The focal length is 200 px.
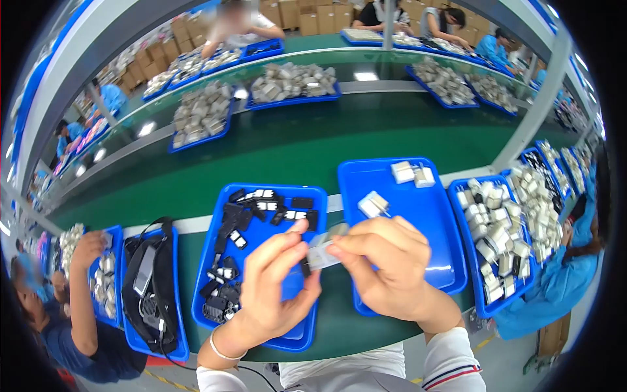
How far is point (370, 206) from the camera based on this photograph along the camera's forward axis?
394 millimetres

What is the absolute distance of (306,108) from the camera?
69.1 centimetres

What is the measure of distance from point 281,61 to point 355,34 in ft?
1.657

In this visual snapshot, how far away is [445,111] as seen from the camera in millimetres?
627

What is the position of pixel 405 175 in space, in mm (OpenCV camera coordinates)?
(230, -38, 415)

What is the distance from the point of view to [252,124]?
66.3 cm

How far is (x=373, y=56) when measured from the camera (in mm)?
1256

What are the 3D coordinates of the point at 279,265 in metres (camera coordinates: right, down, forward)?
(-0.019, 0.054, 0.141)

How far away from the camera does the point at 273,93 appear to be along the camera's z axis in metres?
0.572

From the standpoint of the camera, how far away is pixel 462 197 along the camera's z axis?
1.174ft

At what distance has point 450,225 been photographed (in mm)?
343

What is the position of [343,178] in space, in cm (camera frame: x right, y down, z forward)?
(8.3, -3.0, 42.9)

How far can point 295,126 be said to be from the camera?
2.230 feet

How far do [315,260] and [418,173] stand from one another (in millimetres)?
353

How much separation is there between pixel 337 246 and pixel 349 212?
24.2cm

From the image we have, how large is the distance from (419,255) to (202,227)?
17.90 inches
